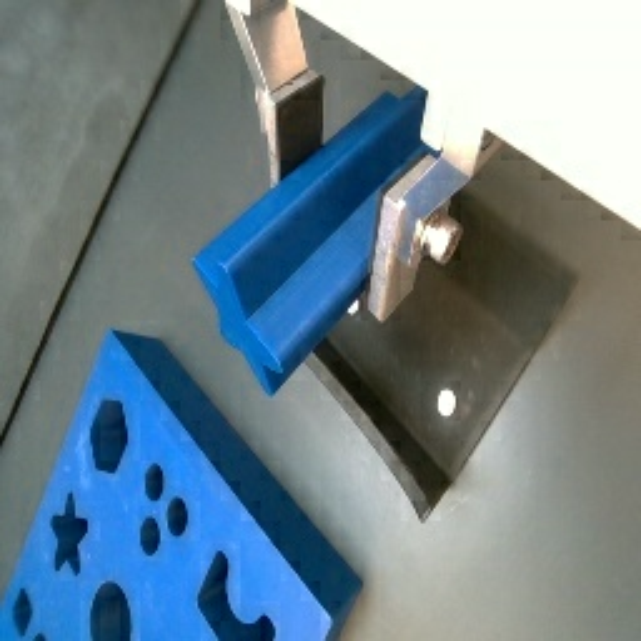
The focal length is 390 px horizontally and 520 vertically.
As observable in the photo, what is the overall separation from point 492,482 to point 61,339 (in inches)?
16.43

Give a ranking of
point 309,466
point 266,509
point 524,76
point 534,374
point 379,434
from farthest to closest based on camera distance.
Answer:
1. point 309,466
2. point 266,509
3. point 534,374
4. point 379,434
5. point 524,76

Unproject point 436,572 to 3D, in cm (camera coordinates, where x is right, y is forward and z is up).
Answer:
(7.2, 22.6, -10.9)

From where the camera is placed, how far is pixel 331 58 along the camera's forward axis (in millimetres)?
299

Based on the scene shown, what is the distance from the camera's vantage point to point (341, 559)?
0.249 meters

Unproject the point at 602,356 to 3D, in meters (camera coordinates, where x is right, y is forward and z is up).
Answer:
(0.151, 0.203, -0.013)

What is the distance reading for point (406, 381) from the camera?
240mm

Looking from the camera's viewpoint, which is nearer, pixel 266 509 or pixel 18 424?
pixel 266 509

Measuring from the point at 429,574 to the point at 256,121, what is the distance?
0.919 feet

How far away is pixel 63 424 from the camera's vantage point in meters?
0.394

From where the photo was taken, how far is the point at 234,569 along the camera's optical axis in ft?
0.753

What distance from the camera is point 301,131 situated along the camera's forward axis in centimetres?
14.1

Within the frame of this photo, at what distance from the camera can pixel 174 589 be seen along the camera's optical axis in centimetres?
24.7

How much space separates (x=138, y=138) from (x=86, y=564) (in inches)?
11.48

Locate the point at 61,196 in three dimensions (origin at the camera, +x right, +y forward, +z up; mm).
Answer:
(-249, 384, 94)

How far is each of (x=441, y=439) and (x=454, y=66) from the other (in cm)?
18.4

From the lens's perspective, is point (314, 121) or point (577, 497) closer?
point (314, 121)

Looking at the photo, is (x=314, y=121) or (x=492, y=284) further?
(x=492, y=284)

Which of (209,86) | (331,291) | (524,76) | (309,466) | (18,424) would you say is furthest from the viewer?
(18,424)

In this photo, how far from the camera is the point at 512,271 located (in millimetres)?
222

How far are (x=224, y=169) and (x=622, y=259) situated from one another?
11.11 inches

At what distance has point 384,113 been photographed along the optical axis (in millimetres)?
148

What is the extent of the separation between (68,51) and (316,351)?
0.326m
